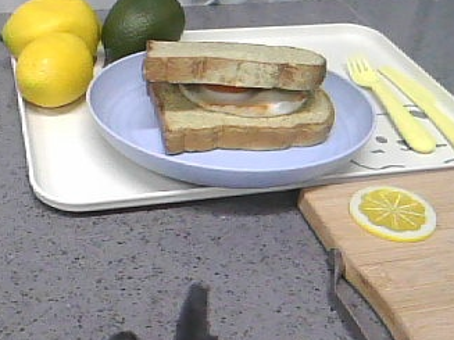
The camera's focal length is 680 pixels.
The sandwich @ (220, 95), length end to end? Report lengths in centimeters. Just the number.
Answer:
14.7
